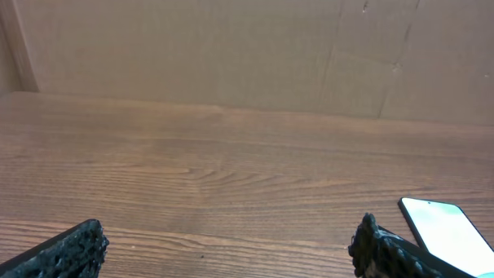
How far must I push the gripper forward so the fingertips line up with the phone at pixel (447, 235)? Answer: approximately 0.157 m
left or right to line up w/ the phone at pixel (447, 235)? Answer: right
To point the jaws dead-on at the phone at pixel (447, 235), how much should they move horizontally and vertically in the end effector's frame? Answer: 0.251 m right, 0.163 m down
